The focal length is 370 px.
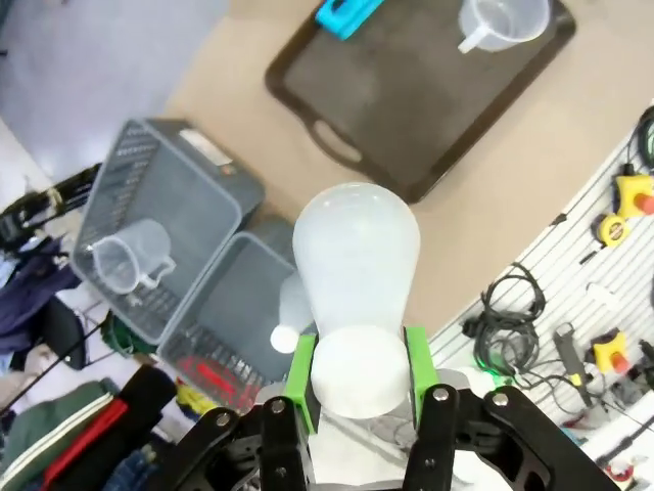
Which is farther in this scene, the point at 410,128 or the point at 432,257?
the point at 432,257

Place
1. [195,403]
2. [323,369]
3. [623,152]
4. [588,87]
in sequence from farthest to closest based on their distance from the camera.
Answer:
[195,403] > [623,152] > [588,87] > [323,369]

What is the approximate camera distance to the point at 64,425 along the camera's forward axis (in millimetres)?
948

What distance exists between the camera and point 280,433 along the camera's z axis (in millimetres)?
93

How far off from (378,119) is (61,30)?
6.731 feet

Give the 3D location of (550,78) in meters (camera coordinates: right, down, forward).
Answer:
(0.323, -0.253, 0.432)

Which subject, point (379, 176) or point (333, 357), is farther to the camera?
point (379, 176)

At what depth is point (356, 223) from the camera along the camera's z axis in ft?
0.633

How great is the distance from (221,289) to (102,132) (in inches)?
57.91

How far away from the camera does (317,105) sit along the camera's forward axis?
0.507 meters

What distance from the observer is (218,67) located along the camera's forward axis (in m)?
0.511

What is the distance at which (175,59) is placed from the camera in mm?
1378

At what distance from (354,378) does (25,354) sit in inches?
84.72

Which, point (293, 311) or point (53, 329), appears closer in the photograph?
point (293, 311)

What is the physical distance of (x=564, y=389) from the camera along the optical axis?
73.8 cm

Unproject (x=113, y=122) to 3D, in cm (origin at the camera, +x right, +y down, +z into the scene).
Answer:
(-105.3, -63.3, 153.0)

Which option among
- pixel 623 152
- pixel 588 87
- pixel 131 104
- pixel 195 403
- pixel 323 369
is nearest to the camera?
pixel 323 369

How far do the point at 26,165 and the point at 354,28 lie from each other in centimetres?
227.2

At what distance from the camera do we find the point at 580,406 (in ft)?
2.439

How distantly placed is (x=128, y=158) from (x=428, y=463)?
1.890 ft

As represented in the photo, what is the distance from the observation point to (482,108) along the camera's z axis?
0.465m

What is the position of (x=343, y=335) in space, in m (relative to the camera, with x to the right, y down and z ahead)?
(0.005, 0.029, 0.128)

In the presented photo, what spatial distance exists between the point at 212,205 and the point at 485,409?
1.847 feet
